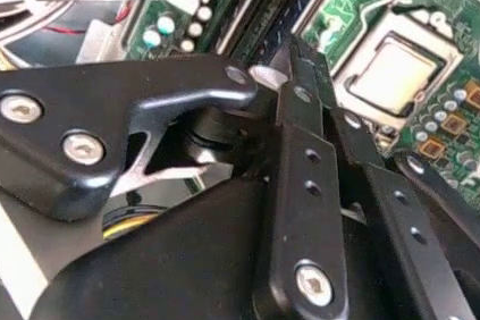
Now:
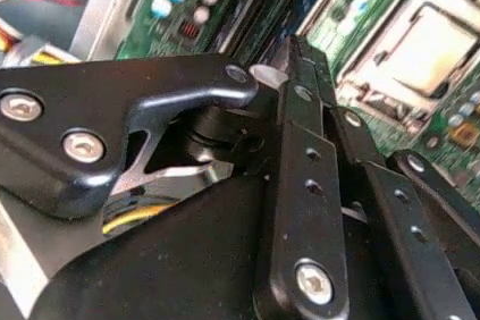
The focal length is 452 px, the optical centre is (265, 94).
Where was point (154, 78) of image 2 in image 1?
on the gripper
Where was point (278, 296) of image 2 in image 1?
on the gripper
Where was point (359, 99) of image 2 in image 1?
hidden
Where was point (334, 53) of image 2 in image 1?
hidden
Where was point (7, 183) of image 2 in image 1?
on the gripper
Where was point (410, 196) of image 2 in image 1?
on the gripper
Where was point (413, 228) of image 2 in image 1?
on the gripper
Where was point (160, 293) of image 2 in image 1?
on the gripper
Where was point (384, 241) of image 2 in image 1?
on the gripper
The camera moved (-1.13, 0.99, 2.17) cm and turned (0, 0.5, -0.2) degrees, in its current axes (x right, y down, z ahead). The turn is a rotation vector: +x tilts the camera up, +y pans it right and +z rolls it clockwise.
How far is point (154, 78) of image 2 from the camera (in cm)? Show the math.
Same point in image 1: it moves with the camera, so can't triangulate
Depth ≈ 10.0 cm
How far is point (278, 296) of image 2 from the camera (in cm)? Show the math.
Same point in image 1: it moves with the camera, so can't triangulate
Depth ≈ 6.1 cm
